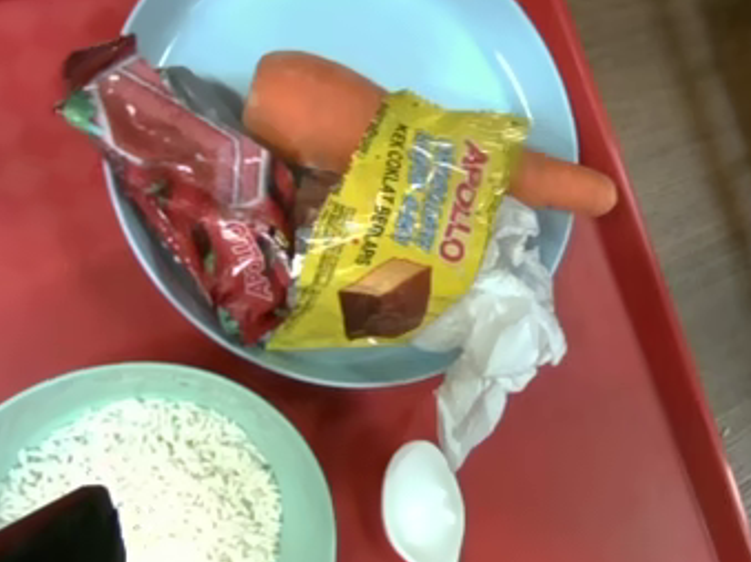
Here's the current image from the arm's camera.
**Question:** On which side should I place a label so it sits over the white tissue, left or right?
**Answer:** right

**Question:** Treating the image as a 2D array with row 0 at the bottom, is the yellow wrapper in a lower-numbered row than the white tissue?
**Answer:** no

